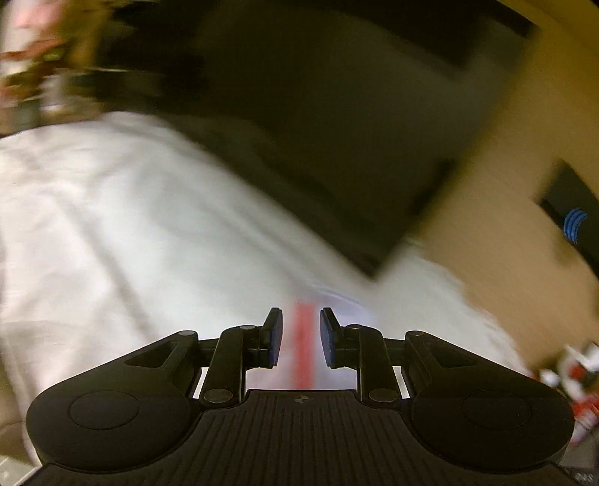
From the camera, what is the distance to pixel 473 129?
0.834 feet

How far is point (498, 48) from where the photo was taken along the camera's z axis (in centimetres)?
20.1

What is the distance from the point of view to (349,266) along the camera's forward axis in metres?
0.408

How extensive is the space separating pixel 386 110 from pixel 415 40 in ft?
0.346

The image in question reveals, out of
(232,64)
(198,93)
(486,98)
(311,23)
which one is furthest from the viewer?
(198,93)

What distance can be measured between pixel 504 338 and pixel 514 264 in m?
0.143

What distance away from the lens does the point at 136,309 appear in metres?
0.271

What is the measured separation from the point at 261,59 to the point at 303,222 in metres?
0.271

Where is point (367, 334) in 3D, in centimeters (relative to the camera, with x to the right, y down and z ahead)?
(2.5, 3.2, 9.8)

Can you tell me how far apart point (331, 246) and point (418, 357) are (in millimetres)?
327

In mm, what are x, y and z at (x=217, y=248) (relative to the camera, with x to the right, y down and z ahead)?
(-105, 0, 347)

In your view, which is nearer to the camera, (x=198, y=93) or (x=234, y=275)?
(x=234, y=275)

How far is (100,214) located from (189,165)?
16.9cm

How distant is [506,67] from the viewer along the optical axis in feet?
0.677

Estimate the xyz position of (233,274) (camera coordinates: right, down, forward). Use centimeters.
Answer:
(-8.2, 3.1, 33.3)

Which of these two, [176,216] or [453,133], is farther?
[176,216]

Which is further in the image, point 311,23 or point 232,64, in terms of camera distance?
point 232,64

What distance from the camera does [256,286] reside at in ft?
1.087

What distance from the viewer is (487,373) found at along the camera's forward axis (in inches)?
2.38

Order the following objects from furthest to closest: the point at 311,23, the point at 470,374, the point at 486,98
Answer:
the point at 311,23
the point at 486,98
the point at 470,374

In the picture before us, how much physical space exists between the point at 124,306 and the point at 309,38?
1.384ft

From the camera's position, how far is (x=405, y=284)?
414 millimetres

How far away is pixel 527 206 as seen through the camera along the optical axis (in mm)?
328
